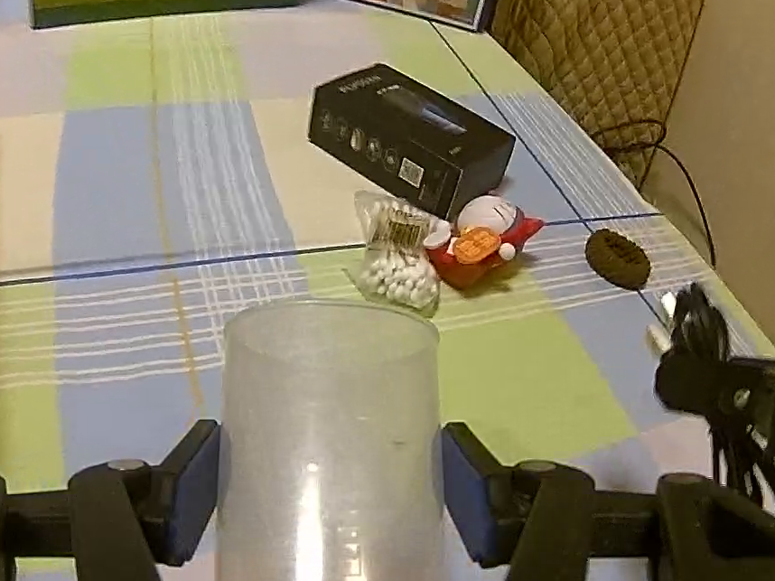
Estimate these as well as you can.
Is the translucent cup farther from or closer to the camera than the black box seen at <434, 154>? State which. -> Closer.
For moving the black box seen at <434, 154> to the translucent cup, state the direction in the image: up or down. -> Down.
